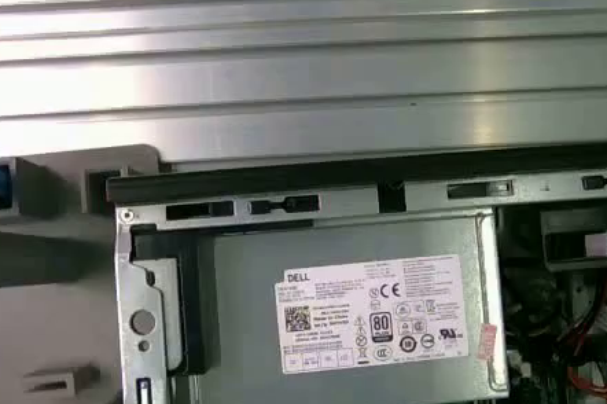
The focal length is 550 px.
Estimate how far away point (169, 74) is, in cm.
38.4
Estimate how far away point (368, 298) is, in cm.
22.3
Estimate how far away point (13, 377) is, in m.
0.367
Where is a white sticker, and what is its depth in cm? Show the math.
Position in the image: (381, 311)
Opposite edges: (277, 323), (463, 304)
Apparent size = √((463 − 277)² + (323 − 304)²) = 187 px
True size ≈ 7.7 cm
Distance from the camera = focal length × true size ÷ apparent size = 550 × 7.7 ÷ 187 = 22.6 cm
